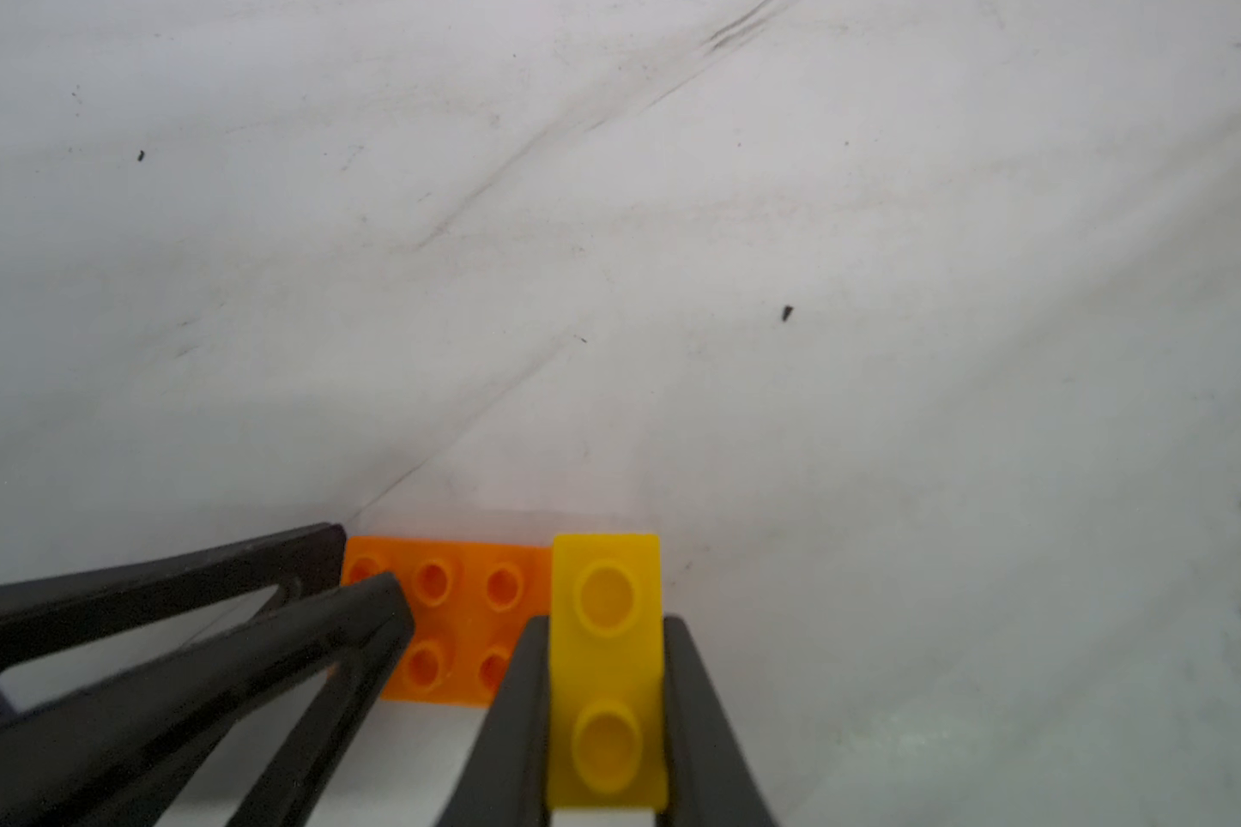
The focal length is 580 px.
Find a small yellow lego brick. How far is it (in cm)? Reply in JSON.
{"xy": [608, 767], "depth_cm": 7.5}
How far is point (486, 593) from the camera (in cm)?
11.7
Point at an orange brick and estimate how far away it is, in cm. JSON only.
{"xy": [476, 588], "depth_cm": 11.9}
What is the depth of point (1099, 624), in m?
0.129
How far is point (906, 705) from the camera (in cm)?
12.8
